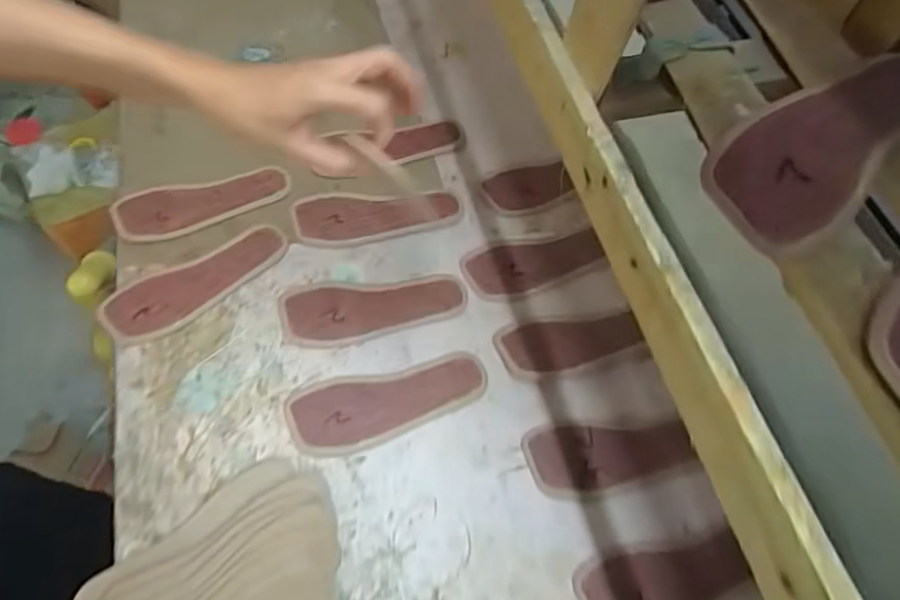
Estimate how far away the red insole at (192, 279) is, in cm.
61.6
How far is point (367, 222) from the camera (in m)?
0.67
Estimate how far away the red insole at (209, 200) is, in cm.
67.0
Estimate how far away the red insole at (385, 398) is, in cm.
57.0
